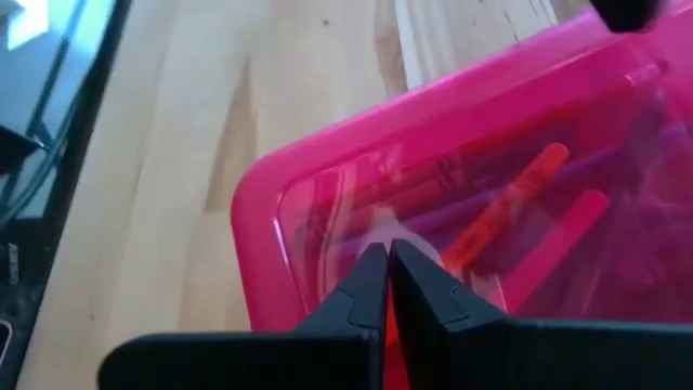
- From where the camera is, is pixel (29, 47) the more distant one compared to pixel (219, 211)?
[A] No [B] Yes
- [B] Yes
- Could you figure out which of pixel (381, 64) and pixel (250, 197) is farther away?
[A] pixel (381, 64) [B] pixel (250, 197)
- [A] pixel (381, 64)
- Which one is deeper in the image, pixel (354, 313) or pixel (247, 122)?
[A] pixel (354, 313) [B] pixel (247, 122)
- [B] pixel (247, 122)
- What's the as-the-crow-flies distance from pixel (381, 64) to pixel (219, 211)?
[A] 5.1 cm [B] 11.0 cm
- [B] 11.0 cm
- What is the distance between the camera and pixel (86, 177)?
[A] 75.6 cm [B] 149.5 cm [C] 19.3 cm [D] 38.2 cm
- [C] 19.3 cm
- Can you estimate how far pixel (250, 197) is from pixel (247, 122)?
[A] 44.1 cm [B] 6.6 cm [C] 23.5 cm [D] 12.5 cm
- [B] 6.6 cm
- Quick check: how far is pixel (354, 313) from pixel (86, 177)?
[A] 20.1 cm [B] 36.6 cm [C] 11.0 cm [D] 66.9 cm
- [A] 20.1 cm
